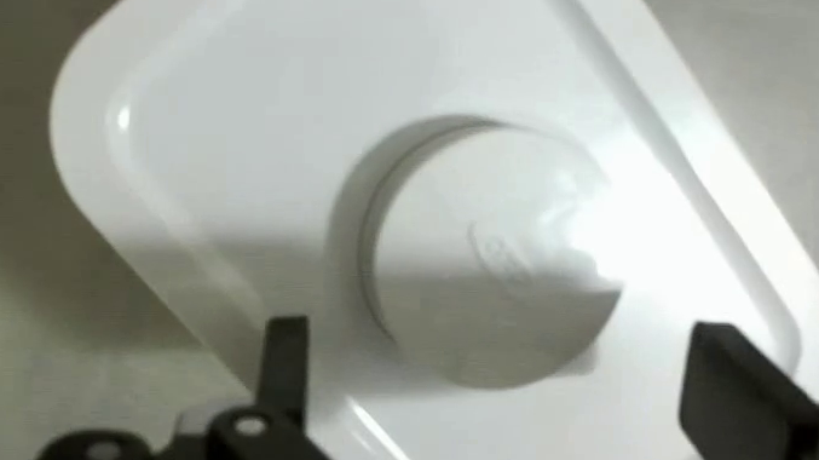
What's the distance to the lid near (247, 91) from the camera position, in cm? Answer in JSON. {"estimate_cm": 16.1}
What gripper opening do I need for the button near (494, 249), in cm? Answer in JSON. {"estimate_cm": 4.3}
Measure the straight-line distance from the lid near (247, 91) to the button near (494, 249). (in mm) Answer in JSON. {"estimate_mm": 53}
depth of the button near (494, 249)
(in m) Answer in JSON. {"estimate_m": 0.163}
